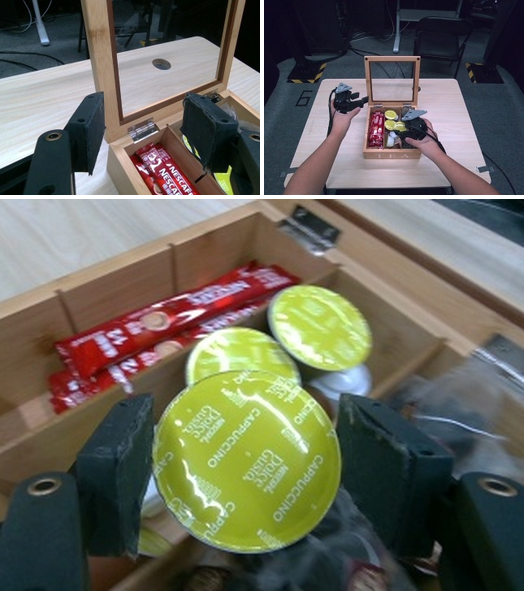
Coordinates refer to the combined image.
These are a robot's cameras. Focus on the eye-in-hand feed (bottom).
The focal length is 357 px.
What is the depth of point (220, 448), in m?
0.092
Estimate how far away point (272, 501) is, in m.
0.088
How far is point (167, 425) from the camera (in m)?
0.095
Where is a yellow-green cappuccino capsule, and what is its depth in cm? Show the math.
Pixel: (246, 456)
Edge pixels: (153, 462), (341, 462)
Apparent size = 341 - 153 = 188 px
Real size ≈ 4.9 cm
Depth = focal length · real size / apparent size = 357 · 4.9 / 188 = 9.3 cm
